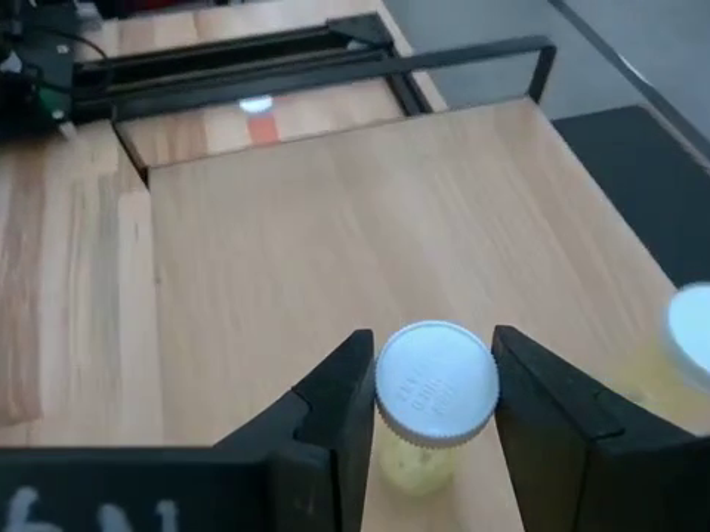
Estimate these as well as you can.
Report the depth value at the surface at (327, 387). Answer: 3 inches
Is it the surface at (61, 410) or the surface at (386, 182) that's farther from the camera? Answer: The surface at (61, 410)
What is the depth value of the surface at (429, 254)? Answer: 8 inches
How far apart, point to point, are the surface at (184, 334) and the surface at (305, 278)? Answer: 2 inches
Compute the depth of the surface at (305, 278) in camera coordinates. Answer: 7 inches
